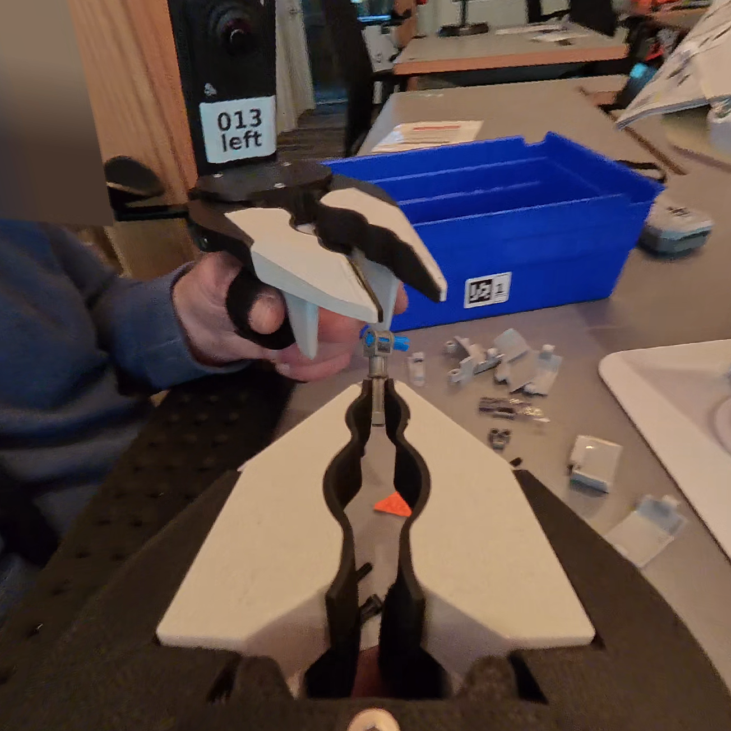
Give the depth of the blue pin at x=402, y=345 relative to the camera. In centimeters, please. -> 15.7 centimeters.
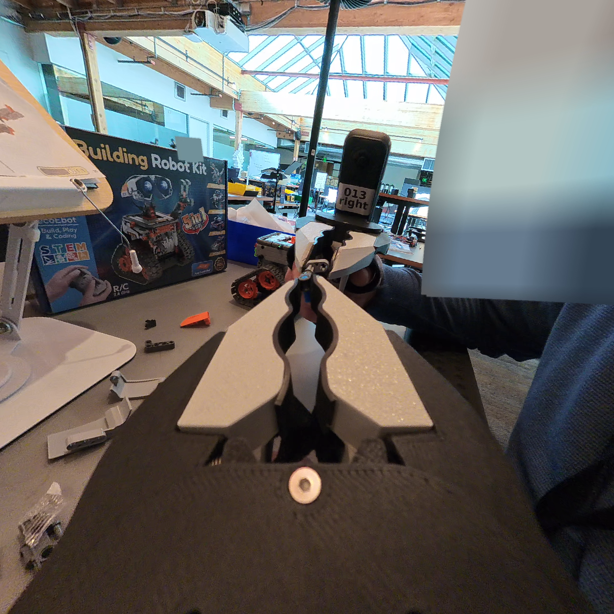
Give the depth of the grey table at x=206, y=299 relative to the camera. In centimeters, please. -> 45.5 centimeters.
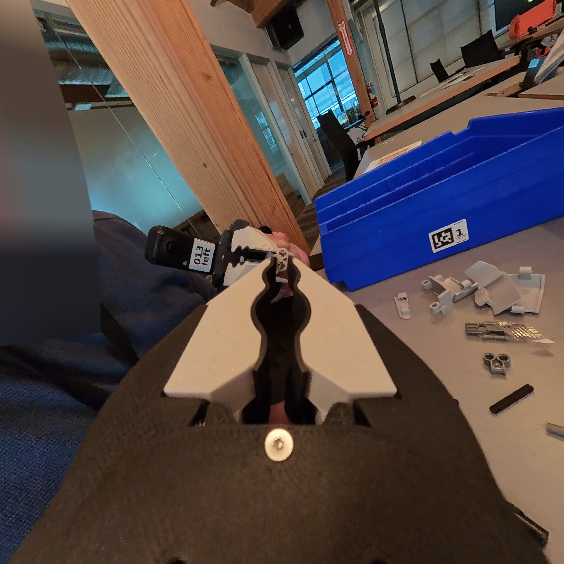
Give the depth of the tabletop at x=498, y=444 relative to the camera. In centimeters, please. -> 14.7 centimeters.
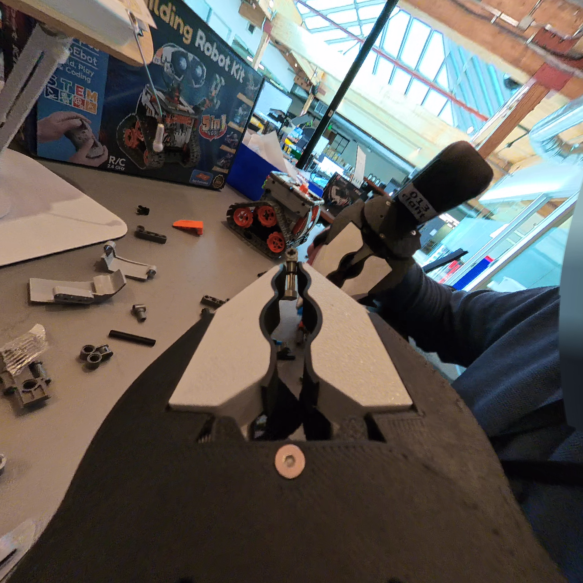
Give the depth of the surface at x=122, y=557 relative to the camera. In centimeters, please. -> 3.8 centimeters.
